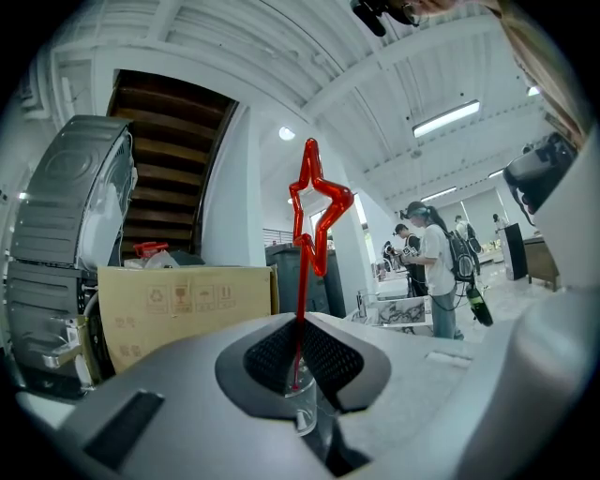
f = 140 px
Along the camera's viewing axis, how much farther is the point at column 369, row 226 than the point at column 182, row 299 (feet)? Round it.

18 ft

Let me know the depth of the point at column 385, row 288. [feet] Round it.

5 ft

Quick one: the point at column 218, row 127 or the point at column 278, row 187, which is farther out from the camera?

the point at column 278, row 187

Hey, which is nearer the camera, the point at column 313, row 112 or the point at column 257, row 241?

the point at column 257, row 241

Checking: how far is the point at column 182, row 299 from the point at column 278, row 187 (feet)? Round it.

21 ft

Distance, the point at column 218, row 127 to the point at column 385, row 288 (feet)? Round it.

8 ft

